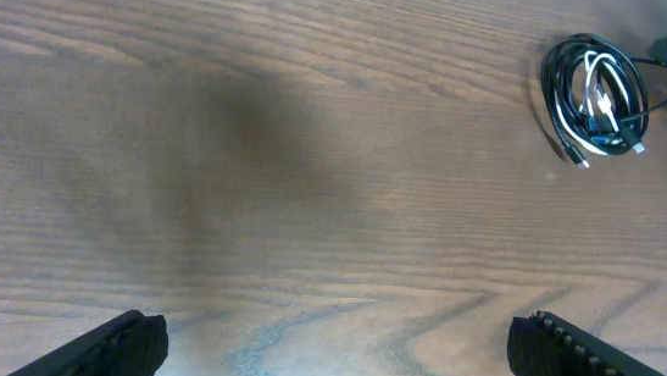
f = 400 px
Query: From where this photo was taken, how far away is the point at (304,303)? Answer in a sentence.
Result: From the viewpoint of this photo, the point at (304,303) is 11 in away.
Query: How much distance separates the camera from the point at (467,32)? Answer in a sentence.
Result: The depth at the point at (467,32) is 16 in.
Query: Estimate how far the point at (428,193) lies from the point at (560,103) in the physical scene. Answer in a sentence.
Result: As the crow flies, the point at (560,103) to the point at (428,193) is 7 in.
